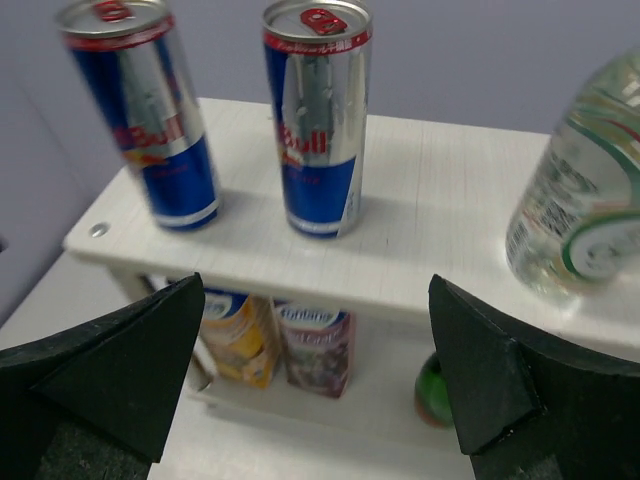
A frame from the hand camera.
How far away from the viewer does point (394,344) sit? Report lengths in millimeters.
515 mm
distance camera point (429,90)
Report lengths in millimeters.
477 mm
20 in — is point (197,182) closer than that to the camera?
Yep
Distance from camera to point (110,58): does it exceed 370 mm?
Nope
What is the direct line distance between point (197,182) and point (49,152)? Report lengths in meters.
0.588 m
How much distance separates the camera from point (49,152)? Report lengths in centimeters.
66.6 cm
